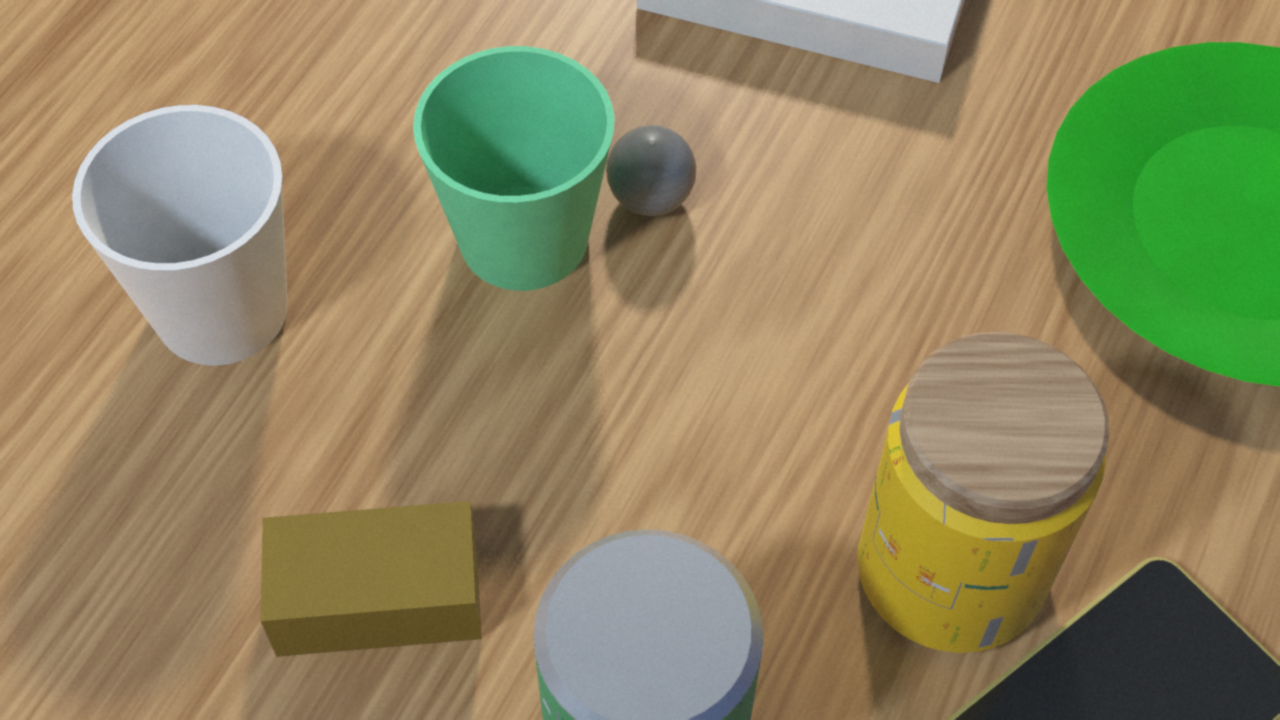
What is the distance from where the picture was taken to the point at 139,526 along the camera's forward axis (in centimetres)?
70.5

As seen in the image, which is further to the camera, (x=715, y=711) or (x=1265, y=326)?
(x=1265, y=326)

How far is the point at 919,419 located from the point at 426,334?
0.248m

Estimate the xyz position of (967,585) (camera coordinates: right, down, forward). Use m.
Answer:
(0.116, 0.080, 0.622)

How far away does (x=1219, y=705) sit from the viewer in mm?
659

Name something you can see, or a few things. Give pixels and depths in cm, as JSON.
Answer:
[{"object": "jar", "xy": [981, 490], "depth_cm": 57.8}, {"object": "ball", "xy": [651, 170], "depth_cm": 75.6}]

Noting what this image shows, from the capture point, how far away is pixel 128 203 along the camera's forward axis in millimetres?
720

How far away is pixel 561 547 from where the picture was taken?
0.701m

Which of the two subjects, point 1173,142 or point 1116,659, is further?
point 1173,142

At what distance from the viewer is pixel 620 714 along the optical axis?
550mm

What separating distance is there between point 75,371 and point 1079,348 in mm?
426

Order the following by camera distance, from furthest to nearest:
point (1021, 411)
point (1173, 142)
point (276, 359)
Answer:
point (1173, 142) > point (276, 359) > point (1021, 411)

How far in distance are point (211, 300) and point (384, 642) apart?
0.150m

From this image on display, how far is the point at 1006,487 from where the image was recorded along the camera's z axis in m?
0.578

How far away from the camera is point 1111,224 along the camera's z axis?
775 mm

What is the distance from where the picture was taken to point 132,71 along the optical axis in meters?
0.830

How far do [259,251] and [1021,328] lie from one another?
321 millimetres

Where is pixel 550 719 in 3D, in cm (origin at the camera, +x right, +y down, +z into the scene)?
(-3.0, 11.9, 58.4)
